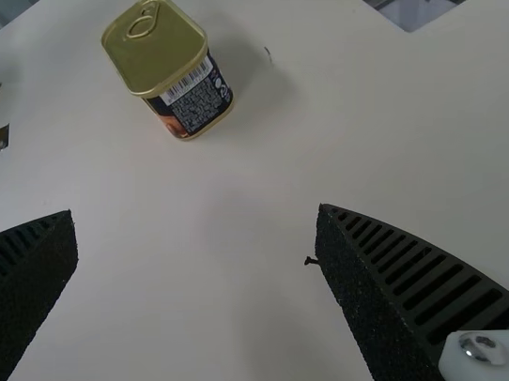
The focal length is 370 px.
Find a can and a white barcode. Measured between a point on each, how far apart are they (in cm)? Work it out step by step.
Can: pixel (155, 45), depth ≈ 23.6 cm
White barcode: pixel (203, 69), depth ≈ 21.8 cm
Difference across the image ≈ 3.9 cm
Depth difference = 23.6 - 21.8 = 1.8 cm
Straight-line distance = sqrt(difference across the image^2 + depth difference^2) = sqrt(3.9^2 + 1.8^2) = 4.3 cm
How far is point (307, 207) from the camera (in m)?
0.19
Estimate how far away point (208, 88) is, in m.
0.23
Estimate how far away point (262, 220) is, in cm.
19.9
